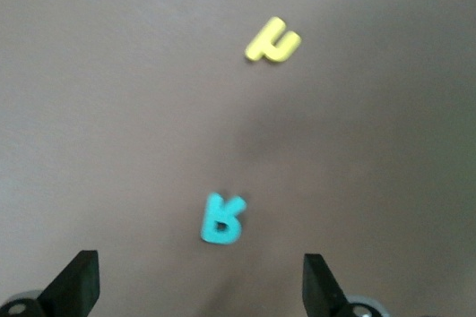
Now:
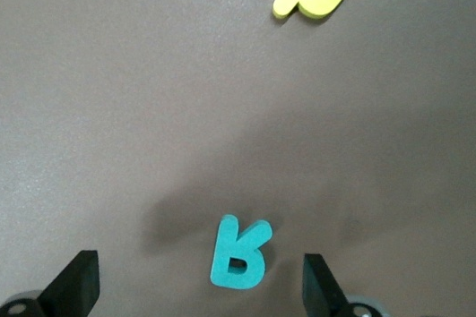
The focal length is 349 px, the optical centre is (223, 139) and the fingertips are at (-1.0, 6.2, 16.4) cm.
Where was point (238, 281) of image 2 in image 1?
[221, 238]
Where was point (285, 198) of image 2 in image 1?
[256, 180]
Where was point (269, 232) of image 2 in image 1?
[244, 204]
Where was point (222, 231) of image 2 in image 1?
[209, 203]
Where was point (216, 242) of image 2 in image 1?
[204, 211]
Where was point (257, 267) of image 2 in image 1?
[236, 228]
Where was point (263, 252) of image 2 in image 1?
[239, 218]
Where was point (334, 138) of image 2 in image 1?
[290, 139]
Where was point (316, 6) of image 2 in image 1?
[276, 54]
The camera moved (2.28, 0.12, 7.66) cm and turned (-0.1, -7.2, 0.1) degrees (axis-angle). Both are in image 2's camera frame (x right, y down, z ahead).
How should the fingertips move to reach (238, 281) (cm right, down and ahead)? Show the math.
In image 1: (221, 238)
Lens distortion: small
Without the rotation = (221, 238) rotated by (0.1, 7.2, -0.1) degrees = (265, 238)
Parallax in y = 238 − 281 = -43 px
Pixels from centre = 238 − 139 = 99 px
Depth = (focal length × move down − pixels from centre × move ahead) / parallax = (349 × 0.12 − 99 × 7.66) / (-43) = (41.88 − 758.34) / (-43) = -716.46 / (-43) = 16.7 cm
Right of the camera = (x − centre x) × depth / focal length = (238 − 223) × 16.7 / 349 = 0.7 cm
Down from the camera = (y − centre y) × depth / focal length = (281 − 139) × 16.7 / 349 = 6.8 cm
Offset = (right, down, depth) − fingertips = (0.7, 6.8, 16.7) − (-1.0, 6.2, 16.4) = (1.7, 0.6, 0.3) cm
Between the fingers? yes
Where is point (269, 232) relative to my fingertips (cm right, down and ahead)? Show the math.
In image 1: (244, 204)
Lens distortion: small
Without the rotation = (244, 204) rotated by (0.1, 7.2, -0.1) degrees = (289, 204)
Parallax in y = 204 − 232 = -28 px
Pixels from centre = 204 − 139 = 65 px
Depth = (focal length × move down − pixels from centre × move ahead) / parallax = (349 × 0.12 − 65 × 7.66) / (-28) = (41.88 − 497.9) / (-28) = -456.02 / (-28) = 16.3 cm
Right of the camera = (x − centre x) × depth / focal length = (269 − 223) × 16.3 / 349 = 2.1 cm
Down from the camera = (y − centre y) × depth / focal length = (232 − 139) × 16.3 / 349 = 4.3 cm
Offset = (right, down, depth) − fingertips = (2.1, 4.3, 16.3) − (-1.0, 6.2, 16.4) = (3.1, -1.9, -0.1) cm
Between the fingers? maybe
